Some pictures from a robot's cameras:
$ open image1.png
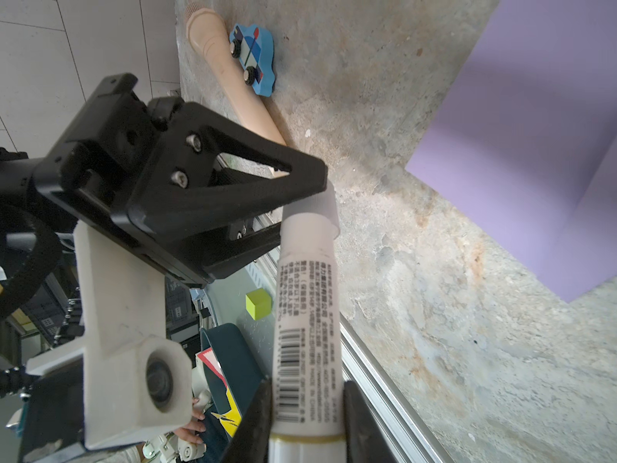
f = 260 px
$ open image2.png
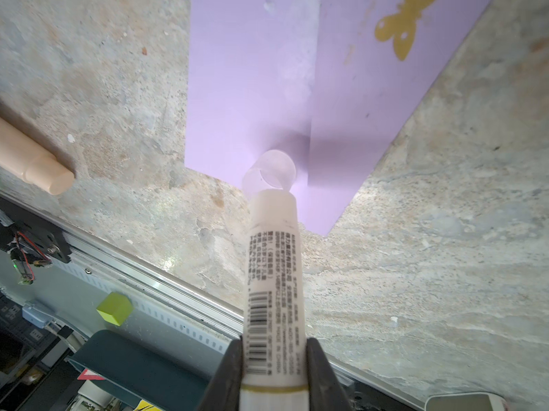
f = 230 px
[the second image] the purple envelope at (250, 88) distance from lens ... 4.9 in
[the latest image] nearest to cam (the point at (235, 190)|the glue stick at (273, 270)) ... the glue stick at (273, 270)
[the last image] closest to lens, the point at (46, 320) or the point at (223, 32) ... the point at (223, 32)
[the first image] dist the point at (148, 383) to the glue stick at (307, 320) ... 2.5 in
